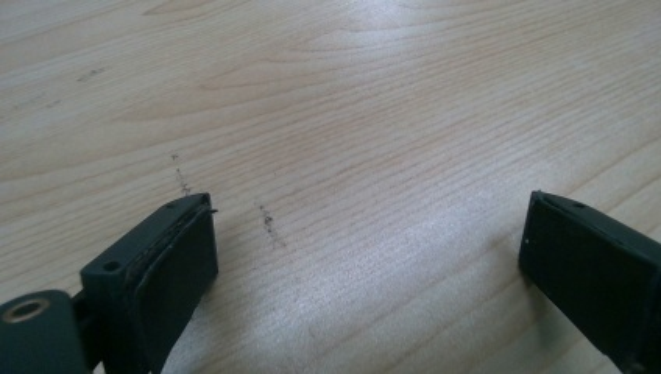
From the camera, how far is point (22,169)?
Point (22,169) appears at a camera distance of 12 cm.

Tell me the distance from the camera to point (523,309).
Looking through the camera, point (523,309) is about 9 cm away.

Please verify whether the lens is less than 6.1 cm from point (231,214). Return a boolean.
False

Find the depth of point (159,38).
The range from the camera to point (159,38) is 15 cm.

